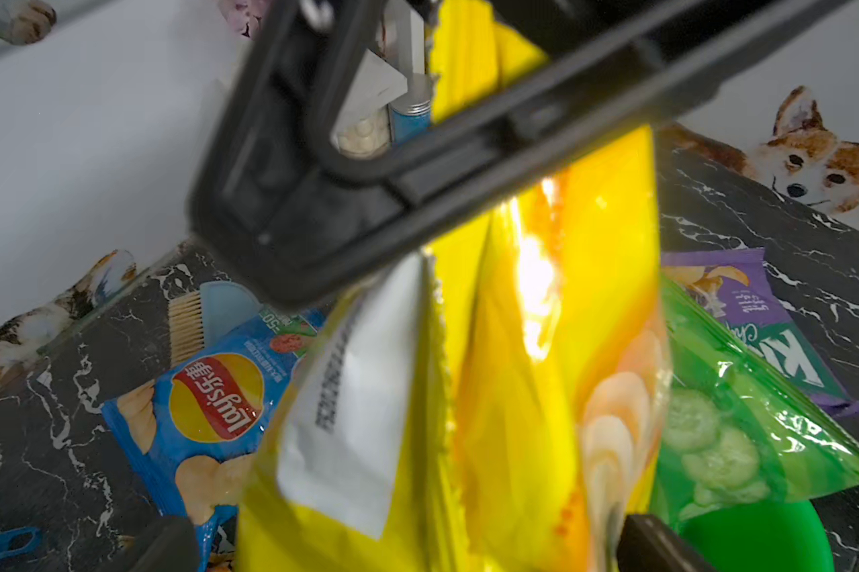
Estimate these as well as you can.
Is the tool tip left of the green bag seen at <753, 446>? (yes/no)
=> yes
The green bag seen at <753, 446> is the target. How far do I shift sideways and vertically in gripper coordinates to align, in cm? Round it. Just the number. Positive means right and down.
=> [20, 10]
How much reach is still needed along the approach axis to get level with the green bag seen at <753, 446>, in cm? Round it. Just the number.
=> 13
